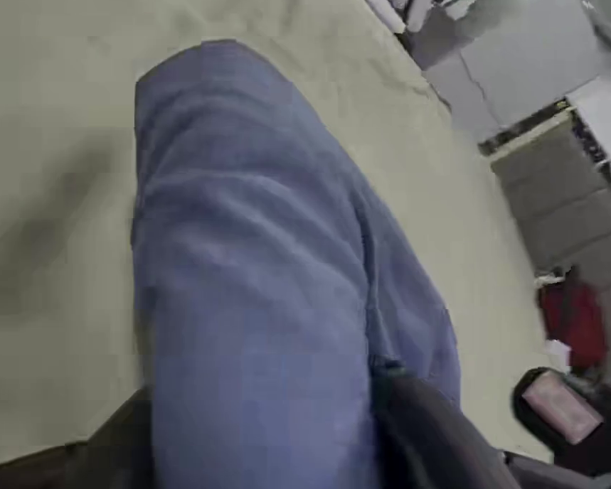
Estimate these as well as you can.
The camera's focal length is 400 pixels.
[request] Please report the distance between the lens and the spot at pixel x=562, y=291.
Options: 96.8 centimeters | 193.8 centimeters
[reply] 96.8 centimeters
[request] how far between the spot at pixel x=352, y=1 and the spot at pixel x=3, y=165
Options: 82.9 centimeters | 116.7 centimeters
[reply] 82.9 centimeters
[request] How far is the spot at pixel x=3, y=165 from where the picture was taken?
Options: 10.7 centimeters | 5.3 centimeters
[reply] 10.7 centimeters
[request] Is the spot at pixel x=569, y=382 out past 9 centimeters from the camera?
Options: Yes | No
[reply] Yes
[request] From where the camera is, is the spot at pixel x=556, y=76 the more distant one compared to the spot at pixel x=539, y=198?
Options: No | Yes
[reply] Yes
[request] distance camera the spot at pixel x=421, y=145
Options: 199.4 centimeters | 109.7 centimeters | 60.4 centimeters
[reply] 60.4 centimeters
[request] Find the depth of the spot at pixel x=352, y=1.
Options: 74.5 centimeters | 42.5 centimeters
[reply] 74.5 centimeters
